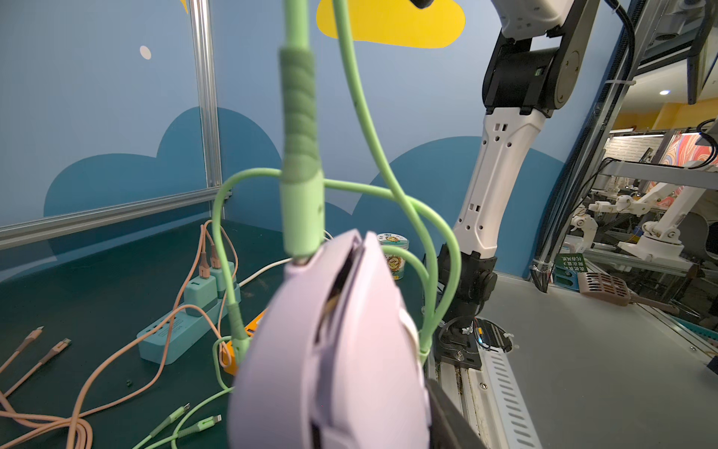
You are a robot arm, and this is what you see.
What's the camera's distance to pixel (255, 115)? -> 72 cm
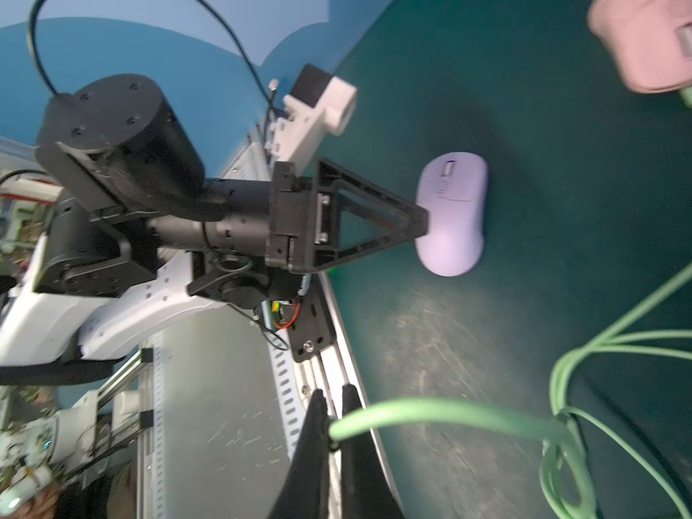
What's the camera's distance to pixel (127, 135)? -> 13 cm
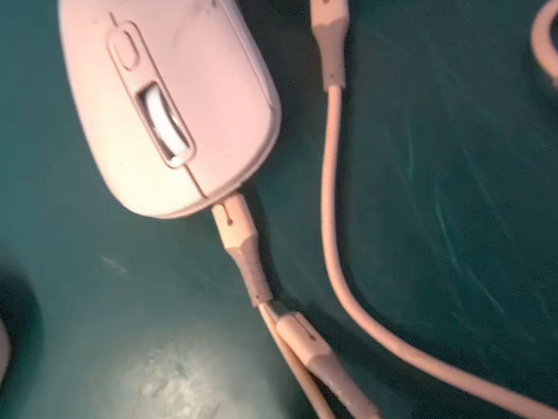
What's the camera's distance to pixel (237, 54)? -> 11 cm
